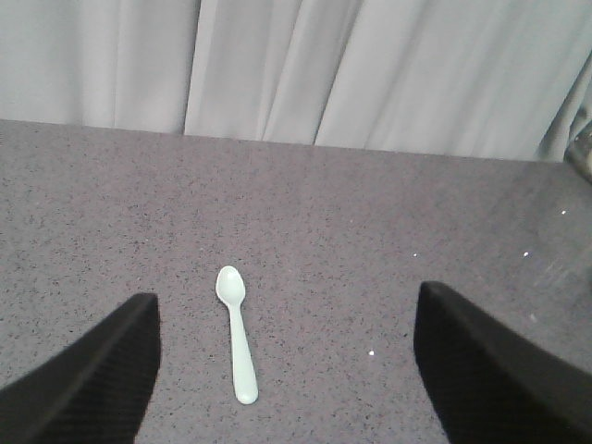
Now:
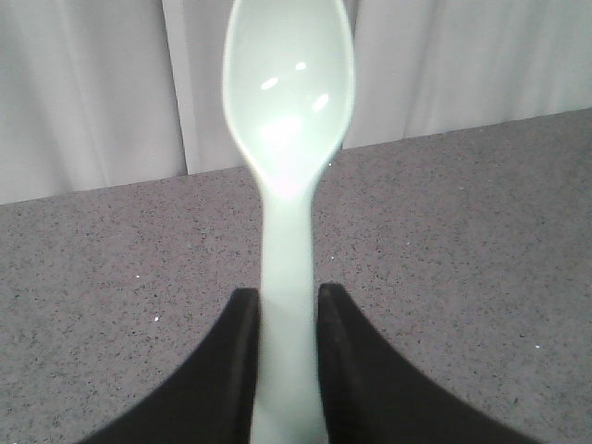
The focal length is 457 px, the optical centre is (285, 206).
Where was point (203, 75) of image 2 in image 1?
[218, 54]
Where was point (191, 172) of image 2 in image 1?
[186, 133]
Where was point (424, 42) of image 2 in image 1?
[394, 72]
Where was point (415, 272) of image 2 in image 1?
[352, 241]
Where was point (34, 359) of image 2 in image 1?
[41, 237]
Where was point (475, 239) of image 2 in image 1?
[402, 229]
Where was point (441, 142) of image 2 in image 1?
[393, 157]
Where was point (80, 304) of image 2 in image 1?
[83, 207]
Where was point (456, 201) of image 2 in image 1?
[394, 200]
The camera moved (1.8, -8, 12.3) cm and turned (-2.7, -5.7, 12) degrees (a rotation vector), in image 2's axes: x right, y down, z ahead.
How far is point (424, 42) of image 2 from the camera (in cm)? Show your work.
Match in image 1: (394, 72)
Lens distortion: small
With the camera's turn undone = (394, 72) rotated by (2.7, 5.7, -12) degrees = (411, 19)
Disparity in y = 19 − 42 = -23 px
Pixels from centre = 19 − 206 = -187 px
Depth = (focal length × move down − pixels from centre × move ahead) ÷ disparity = (457 × (-8) − (-187) × 12.3) ÷ (-23) = (-3656 − (-2300.1)) ÷ (-23) = -1355.9 ÷ (-23) = 59.0 cm
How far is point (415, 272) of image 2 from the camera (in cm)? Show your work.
Match in image 1: (352, 241)
Lens distortion: small
With the camera's turn undone = (352, 241) rotated by (2.7, 5.7, -12) degrees = (403, 200)
Disparity in y = 200 − 272 = -72 px
Pixels from centre = 200 − 206 = -6 px
Depth = (focal length × move down − pixels from centre × move ahead) ÷ disparity = (457 × (-8) − (-6) × 12.3) ÷ (-72) = (-3656 − (-73.8)) ÷ (-72) = -3582.2 ÷ (-72) = 49.8 cm
